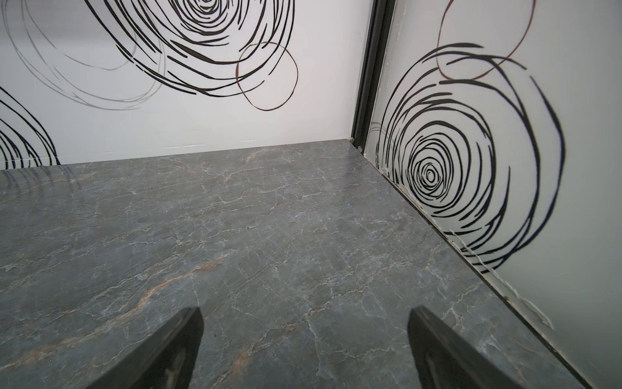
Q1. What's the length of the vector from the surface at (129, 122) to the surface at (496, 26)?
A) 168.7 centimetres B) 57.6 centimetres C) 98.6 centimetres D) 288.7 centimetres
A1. B

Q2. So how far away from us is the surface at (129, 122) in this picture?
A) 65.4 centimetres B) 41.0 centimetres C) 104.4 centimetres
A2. B

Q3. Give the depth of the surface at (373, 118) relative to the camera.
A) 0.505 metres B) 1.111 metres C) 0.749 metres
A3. A

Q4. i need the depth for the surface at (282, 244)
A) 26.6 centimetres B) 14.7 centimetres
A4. A

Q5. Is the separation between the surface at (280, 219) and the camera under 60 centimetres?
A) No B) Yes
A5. B

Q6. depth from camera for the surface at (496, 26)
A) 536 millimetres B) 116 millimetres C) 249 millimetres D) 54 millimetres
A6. C

